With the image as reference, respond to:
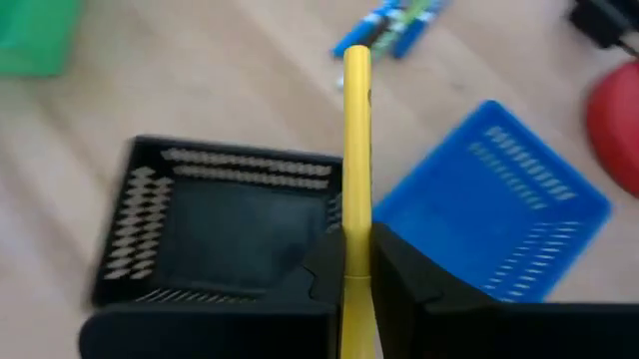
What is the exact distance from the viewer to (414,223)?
0.859ft

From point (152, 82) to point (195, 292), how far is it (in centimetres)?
17.9

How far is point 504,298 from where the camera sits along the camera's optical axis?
22.5cm

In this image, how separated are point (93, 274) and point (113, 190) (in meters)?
0.085

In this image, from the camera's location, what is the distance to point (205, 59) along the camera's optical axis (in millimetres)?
287

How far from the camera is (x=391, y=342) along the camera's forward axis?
0.077 meters

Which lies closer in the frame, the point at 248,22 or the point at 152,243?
the point at 152,243

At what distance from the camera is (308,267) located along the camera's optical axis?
0.073 m

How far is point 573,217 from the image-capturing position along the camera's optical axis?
234mm

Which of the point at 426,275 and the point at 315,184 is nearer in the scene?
the point at 426,275

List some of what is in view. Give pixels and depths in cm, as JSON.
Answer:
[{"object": "yellow marker", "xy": [356, 140], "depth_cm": 10.5}]

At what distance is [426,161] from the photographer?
8.55 inches

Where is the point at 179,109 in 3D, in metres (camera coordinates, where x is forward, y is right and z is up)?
(0.273, -0.120, 0.061)

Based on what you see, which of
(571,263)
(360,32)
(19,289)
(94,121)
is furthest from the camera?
(360,32)

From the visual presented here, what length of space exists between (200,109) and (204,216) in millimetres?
93

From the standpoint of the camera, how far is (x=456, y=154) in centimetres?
28.0

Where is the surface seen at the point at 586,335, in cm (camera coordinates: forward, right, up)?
(3.6, 2.9, -1.7)

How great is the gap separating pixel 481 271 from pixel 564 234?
2.48 inches
